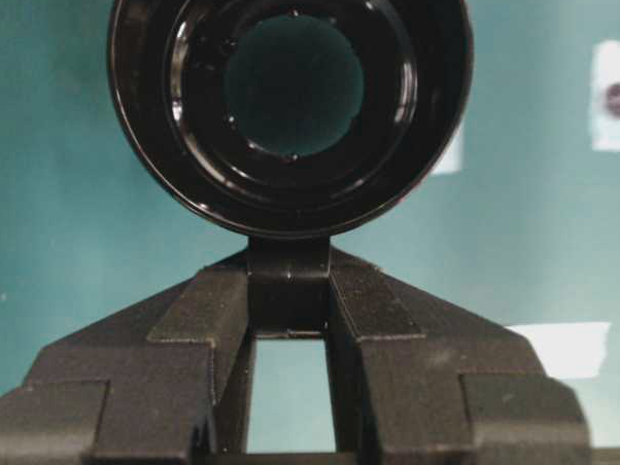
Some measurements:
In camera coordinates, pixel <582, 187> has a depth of 216 mm.
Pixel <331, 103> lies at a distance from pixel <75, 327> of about 119 mm.
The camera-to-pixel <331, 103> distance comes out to 208 mm.
